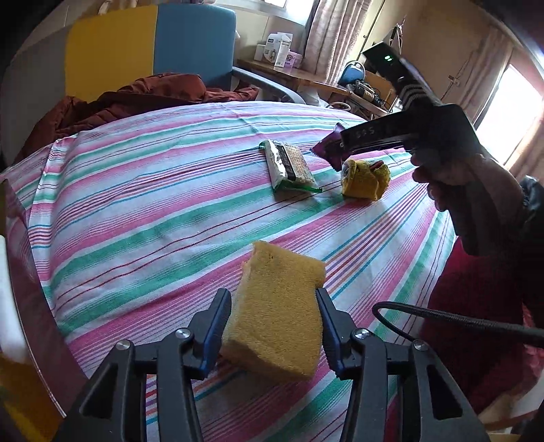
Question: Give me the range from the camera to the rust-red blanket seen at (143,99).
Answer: 322 mm

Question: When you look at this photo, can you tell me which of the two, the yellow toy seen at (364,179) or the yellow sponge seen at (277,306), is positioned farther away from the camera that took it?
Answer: the yellow toy

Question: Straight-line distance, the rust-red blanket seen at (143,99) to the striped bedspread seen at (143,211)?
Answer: 363 mm

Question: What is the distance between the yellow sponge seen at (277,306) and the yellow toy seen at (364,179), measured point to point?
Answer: 215 mm

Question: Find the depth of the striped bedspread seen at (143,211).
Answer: 166 mm

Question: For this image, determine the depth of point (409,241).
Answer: 239 mm

